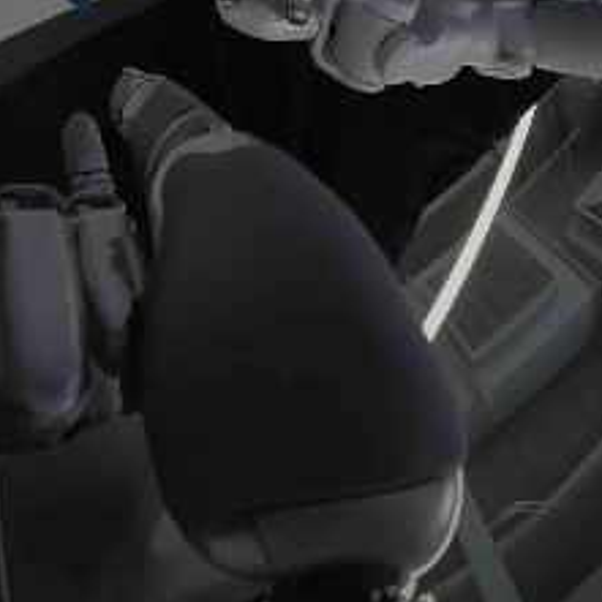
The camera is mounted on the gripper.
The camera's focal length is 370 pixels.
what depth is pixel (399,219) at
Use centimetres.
138.2 centimetres

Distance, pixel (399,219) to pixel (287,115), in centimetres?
56.8 centimetres

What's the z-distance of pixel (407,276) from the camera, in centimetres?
258.0 centimetres

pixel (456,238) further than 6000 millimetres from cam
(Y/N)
N

